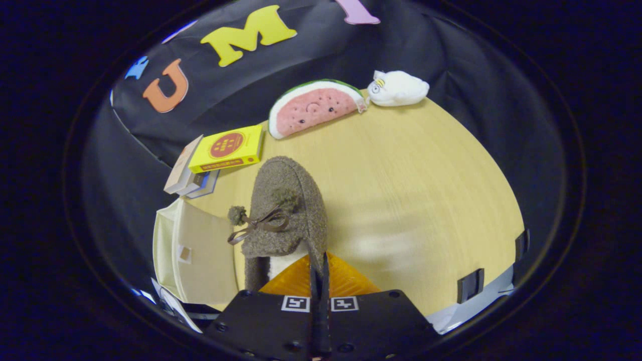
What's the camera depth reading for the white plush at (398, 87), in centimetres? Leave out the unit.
33.8

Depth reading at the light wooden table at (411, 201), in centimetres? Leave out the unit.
26.8

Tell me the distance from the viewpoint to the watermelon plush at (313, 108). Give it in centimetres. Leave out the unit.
39.8

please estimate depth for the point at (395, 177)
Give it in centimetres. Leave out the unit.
30.3

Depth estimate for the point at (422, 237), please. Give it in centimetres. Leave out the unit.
22.6

